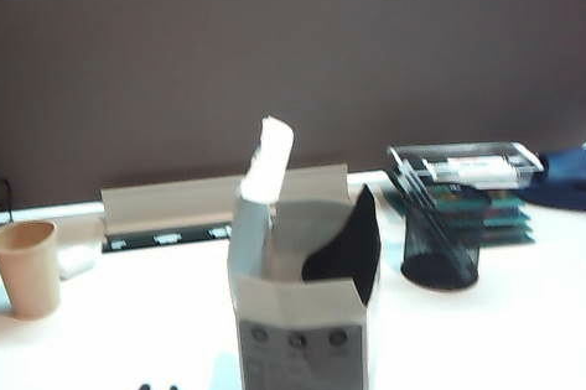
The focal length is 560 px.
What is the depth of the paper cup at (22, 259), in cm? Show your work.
Real size ~ 10.5 cm
Edge pixels: (20, 223), (26, 317)
Apparent size = sqrt((26 - 20)**2 + (317 - 223)**2) = 94 px
Depth = focal length * real size / apparent size = 560 * 10.5 / 94 = 62.6 cm
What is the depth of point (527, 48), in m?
0.842
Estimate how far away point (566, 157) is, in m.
0.801
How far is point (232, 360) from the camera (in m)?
0.541
